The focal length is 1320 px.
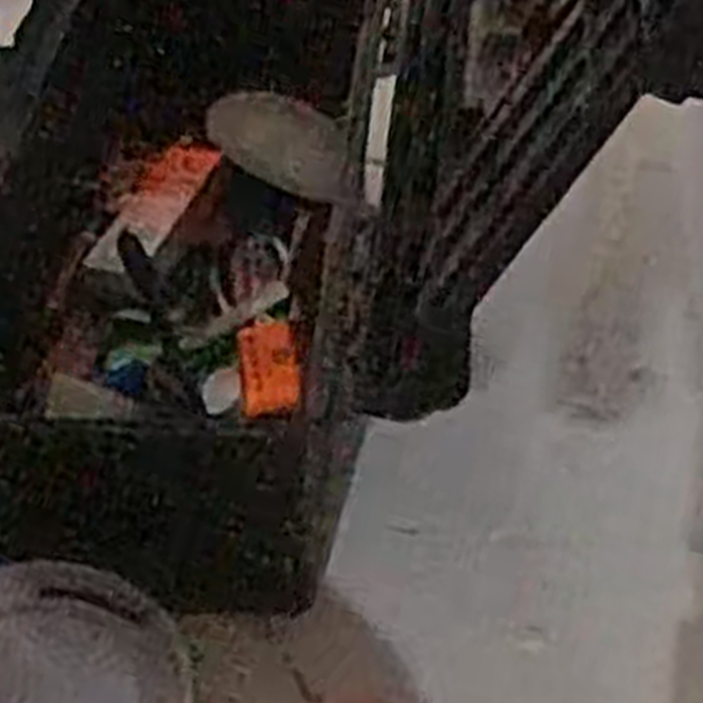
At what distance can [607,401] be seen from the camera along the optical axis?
673 millimetres

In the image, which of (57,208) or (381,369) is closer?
(381,369)

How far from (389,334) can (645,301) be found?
0.721ft

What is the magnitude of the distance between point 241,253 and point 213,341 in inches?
2.98

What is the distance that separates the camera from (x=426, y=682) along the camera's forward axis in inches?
22.64

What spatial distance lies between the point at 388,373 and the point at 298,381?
0.039 metres

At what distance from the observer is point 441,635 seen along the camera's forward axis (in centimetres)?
59.0

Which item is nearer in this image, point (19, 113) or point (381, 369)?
point (381, 369)

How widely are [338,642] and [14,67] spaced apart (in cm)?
33.6

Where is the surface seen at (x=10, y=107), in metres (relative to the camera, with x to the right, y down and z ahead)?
(-0.175, -0.125, 0.669)

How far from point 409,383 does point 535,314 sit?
0.223m

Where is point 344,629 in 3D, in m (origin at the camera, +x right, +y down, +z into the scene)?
(-0.003, 0.123, 0.596)

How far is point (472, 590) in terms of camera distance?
0.607m

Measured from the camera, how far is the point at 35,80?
684 mm

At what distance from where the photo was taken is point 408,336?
490mm

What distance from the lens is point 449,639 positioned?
1.928ft

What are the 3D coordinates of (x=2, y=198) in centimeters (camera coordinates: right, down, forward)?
(-17.3, -7.6, 64.9)

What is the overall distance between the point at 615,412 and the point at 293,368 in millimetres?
217

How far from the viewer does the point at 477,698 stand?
0.566m

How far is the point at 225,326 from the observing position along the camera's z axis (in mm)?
663
